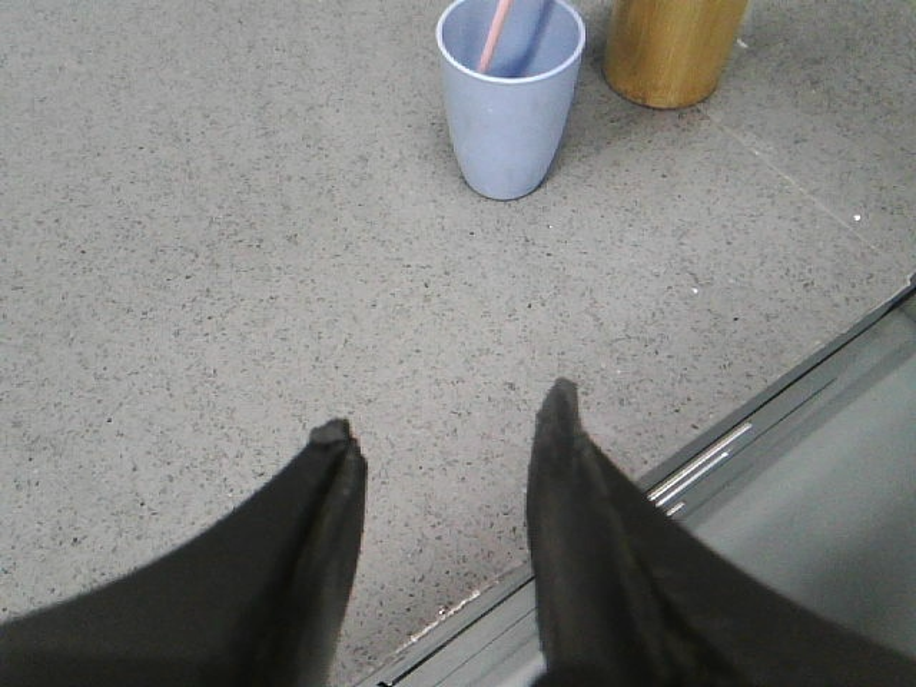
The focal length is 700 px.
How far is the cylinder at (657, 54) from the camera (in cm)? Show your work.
True size ≈ 7.8 cm
Opposite edges: (606, 54), (727, 54)
Apparent size = 727 − 606 = 121 px
Depth = focal length × true size ÷ apparent size = 700 × 7.8 ÷ 121 = 45.1 cm
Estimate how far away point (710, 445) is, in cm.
35.9
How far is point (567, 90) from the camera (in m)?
0.373
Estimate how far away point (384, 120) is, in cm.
48.9
